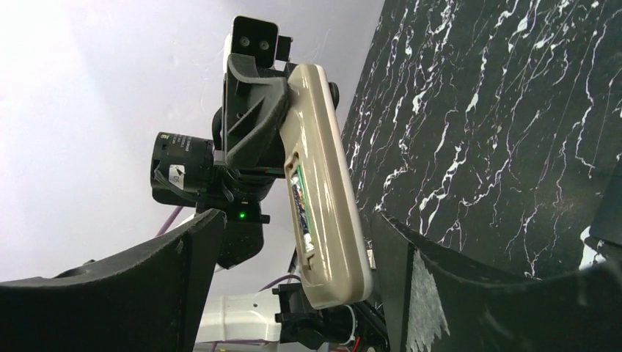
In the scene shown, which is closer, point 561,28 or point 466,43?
point 561,28

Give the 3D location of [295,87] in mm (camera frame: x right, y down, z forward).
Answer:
(-9, -51, 178)

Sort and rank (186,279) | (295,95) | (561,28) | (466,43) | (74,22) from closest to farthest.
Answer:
(186,279), (295,95), (561,28), (466,43), (74,22)

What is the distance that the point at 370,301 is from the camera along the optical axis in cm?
53.2

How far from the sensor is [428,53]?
57.6 centimetres

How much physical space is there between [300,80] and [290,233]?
2.245 feet

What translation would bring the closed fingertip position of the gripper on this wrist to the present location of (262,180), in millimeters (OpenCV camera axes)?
(-38, -16, 149)

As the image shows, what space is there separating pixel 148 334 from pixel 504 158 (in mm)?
414

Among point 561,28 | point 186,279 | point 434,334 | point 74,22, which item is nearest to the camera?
point 434,334

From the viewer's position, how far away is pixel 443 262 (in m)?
0.082

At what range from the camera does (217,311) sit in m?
0.456

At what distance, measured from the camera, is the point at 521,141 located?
36.9 centimetres

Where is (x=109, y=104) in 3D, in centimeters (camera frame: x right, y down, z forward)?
(-40.9, -15.2, 63.9)

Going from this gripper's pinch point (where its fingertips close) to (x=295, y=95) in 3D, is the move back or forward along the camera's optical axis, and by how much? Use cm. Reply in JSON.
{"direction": "forward", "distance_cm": 2.6}

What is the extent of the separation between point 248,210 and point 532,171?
31.4cm

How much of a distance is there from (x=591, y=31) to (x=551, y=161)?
0.474ft

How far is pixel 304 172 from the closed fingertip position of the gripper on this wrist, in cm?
2.4

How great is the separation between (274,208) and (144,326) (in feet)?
2.369

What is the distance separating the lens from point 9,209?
610 mm

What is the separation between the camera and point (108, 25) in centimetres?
61.8

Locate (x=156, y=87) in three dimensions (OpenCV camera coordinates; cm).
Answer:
(-32.5, -19.2, 66.3)

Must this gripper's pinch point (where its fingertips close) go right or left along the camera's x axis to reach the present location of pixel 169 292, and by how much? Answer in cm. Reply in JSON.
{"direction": "left", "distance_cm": 3.4}

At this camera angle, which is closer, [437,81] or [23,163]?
[437,81]

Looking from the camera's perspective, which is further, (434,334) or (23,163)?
(23,163)

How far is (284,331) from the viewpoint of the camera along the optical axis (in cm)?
46.5

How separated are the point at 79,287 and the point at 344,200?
0.105 meters

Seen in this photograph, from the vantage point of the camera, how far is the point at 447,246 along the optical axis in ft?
1.383
